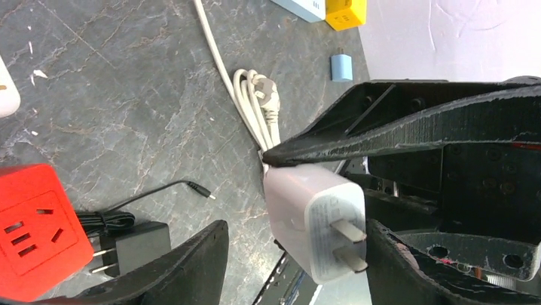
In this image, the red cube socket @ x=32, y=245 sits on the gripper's left.
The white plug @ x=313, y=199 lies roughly 3.5 centimeters from the fingertips.
